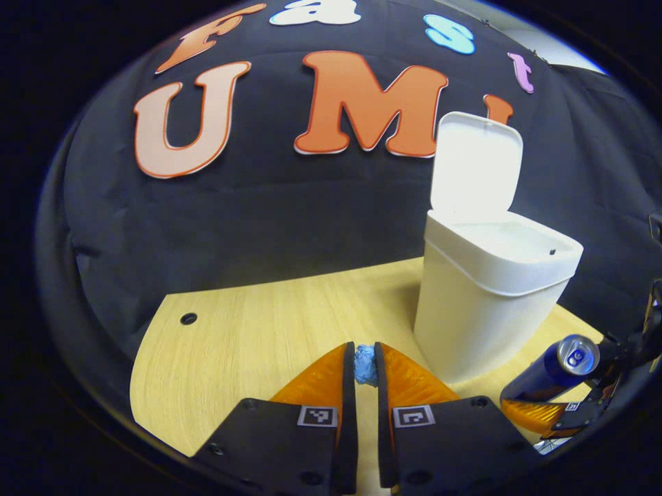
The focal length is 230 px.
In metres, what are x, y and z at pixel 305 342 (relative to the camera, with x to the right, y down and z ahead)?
(-0.059, 0.224, 0.423)

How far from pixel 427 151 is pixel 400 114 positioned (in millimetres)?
132

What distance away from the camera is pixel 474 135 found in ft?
0.83

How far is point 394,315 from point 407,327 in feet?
0.17

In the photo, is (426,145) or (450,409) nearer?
(450,409)

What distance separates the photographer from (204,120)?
0.34m

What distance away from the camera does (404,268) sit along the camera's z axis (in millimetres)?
648

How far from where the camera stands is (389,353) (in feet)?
0.36

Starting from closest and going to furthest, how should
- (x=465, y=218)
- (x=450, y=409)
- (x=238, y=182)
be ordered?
(x=450, y=409) < (x=465, y=218) < (x=238, y=182)

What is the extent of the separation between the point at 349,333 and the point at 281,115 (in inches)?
21.64

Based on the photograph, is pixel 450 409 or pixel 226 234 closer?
pixel 450 409

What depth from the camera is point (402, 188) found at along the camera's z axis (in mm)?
535

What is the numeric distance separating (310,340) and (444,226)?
1.190 feet

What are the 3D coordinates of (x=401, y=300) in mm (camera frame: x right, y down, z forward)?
(178, 152, 528)

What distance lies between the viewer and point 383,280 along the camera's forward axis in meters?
0.60

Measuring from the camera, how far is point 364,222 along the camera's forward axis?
573mm

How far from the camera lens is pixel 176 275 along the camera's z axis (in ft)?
1.72

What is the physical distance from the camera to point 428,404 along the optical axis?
2.21 inches

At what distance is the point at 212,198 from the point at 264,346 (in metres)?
0.39

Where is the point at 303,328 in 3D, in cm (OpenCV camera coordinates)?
(-6.6, 20.5, 46.3)

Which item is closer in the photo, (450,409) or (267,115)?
(450,409)

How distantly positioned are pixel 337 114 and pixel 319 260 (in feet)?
1.39

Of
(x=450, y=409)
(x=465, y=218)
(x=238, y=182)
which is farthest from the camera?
(x=238, y=182)
